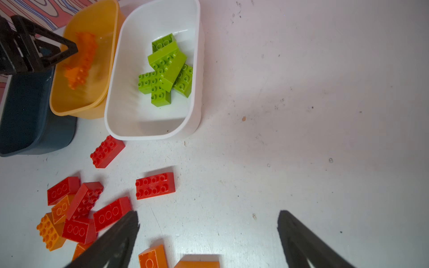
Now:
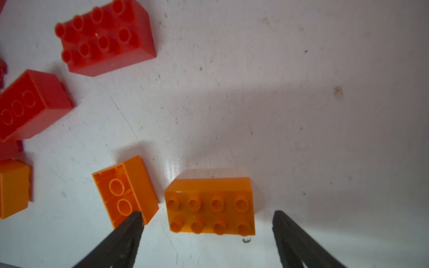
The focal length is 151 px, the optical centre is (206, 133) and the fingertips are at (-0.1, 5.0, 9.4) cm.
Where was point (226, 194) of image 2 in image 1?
out of view
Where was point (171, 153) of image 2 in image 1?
[178, 243]
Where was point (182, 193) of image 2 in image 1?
out of view
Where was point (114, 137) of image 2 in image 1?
[150, 231]
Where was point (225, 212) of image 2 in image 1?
out of view
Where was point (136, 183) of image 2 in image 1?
[160, 262]
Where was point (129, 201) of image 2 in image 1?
out of view
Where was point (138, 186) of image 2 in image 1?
[160, 264]
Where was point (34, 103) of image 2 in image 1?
[117, 213]
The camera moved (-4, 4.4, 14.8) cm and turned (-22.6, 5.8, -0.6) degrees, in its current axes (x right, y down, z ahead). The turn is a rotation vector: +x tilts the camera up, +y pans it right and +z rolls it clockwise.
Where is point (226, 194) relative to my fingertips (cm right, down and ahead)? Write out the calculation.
Same point in image 1: out of view, so can't triangulate
Estimated depth ≈ 10.1 cm
Right of the camera ≈ 1.4 cm
Down from the camera ≈ 3.9 cm
Offset = (right, down, depth) − fingertips = (1.4, 3.9, 10.1) − (-0.1, 5.0, 9.4) = (1.5, -1.1, 0.7) cm
Between the fingers? maybe
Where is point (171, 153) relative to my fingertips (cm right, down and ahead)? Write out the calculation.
Same point in image 1: (178, 243)
Lens distortion: small, but non-square pixels can throw off triangulation
Estimated depth ≈ 12.6 cm
Right of the camera = (x − centre x) × depth ÷ focal length = (171 − 206) × 12.6 ÷ 151 = -2.9 cm
Down from the camera = (y − centre y) × depth ÷ focal length = (153 − 133) × 12.6 ÷ 151 = 1.7 cm
Offset = (right, down, depth) − fingertips = (-2.9, 1.7, 12.6) − (-0.1, 5.0, 9.4) = (-2.8, -3.3, 3.2) cm
Between the fingers? no
